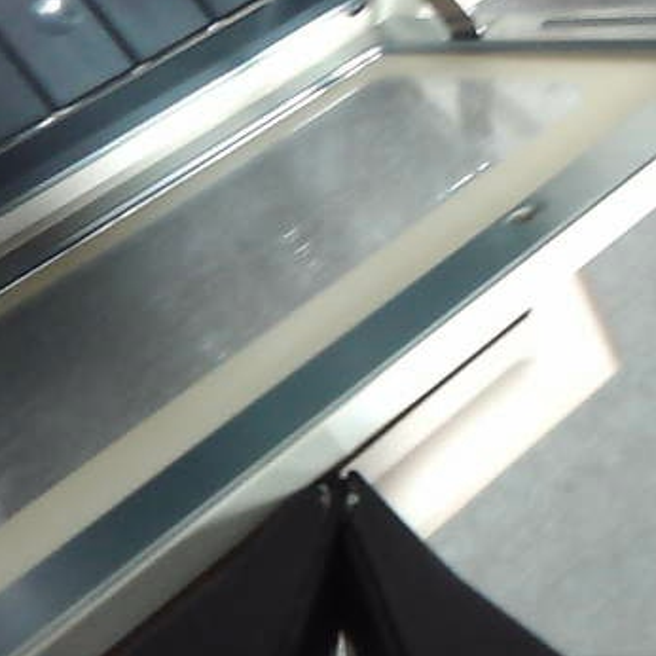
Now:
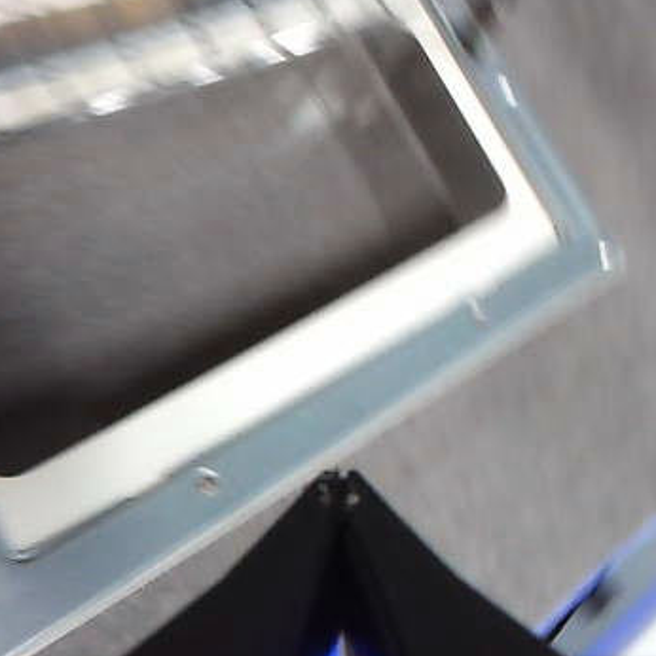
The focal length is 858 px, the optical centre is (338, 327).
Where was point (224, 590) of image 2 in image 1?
on the gripper
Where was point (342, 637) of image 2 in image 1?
on the gripper
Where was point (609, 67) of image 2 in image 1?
out of view
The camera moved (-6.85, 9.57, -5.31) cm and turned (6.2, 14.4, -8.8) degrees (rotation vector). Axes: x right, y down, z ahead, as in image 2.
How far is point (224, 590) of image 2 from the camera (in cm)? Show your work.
In image 1: it moves with the camera, so can't triangulate
Depth ≈ 9.3 cm
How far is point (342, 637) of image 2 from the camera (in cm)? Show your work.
In image 1: it moves with the camera, so can't triangulate
Depth ≈ 11.7 cm
